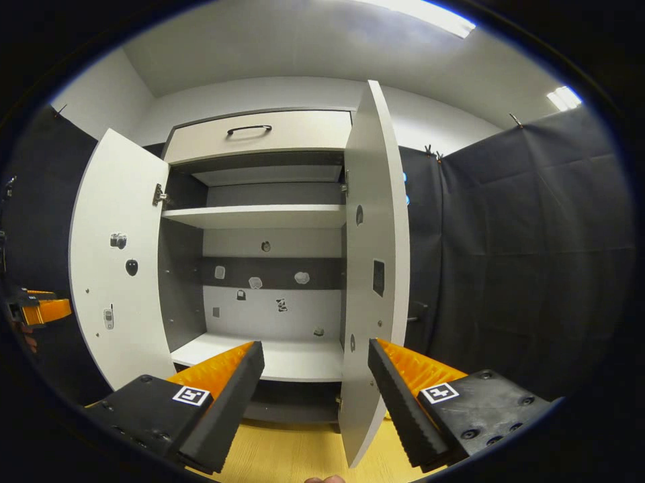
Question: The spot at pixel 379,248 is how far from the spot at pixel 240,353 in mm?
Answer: Around 177 mm.

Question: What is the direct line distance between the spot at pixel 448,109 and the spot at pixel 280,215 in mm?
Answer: Around 2177 mm.

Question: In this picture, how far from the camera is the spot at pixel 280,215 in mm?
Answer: Around 485 mm.

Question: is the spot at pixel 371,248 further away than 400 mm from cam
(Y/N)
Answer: N.

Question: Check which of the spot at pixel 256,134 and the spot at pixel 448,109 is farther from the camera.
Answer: The spot at pixel 448,109.

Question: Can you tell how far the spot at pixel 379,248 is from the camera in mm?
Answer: Around 228 mm.

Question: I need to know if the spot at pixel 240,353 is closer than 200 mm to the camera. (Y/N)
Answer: Y.

